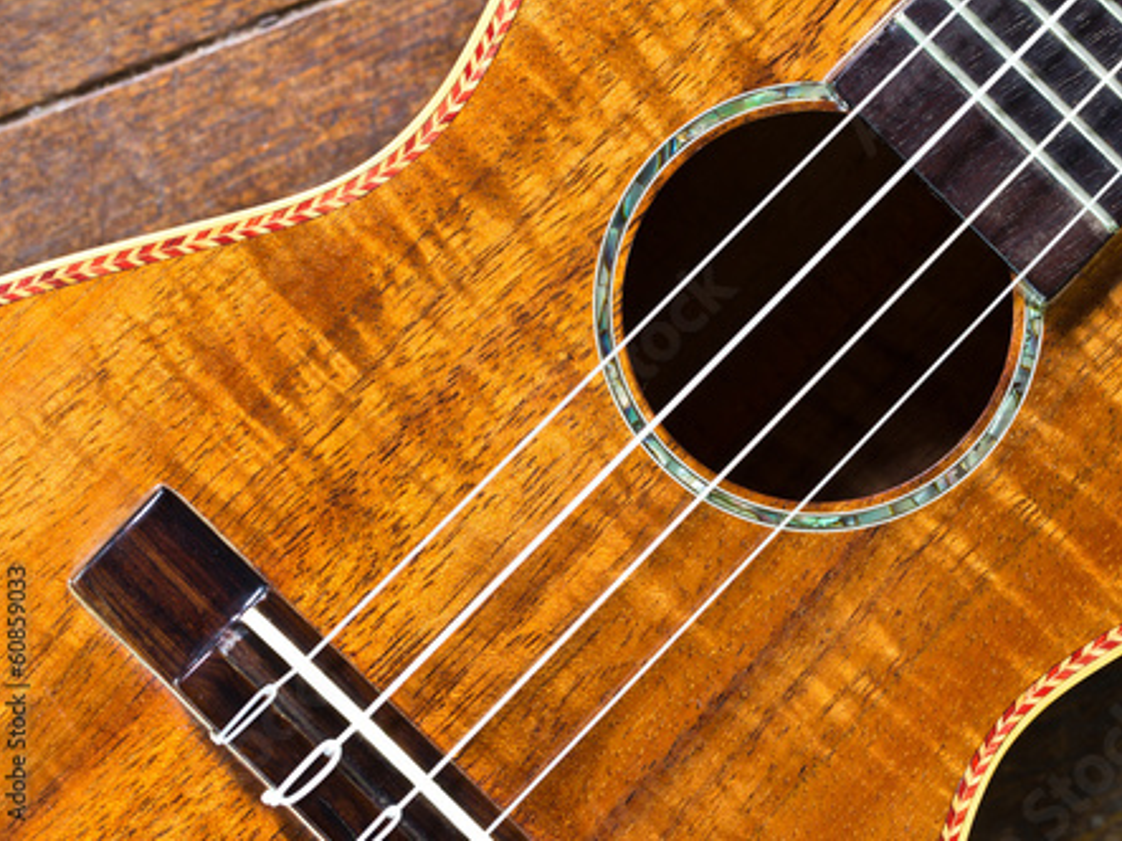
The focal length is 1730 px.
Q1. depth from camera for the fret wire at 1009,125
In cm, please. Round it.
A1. That's 26 centimeters.

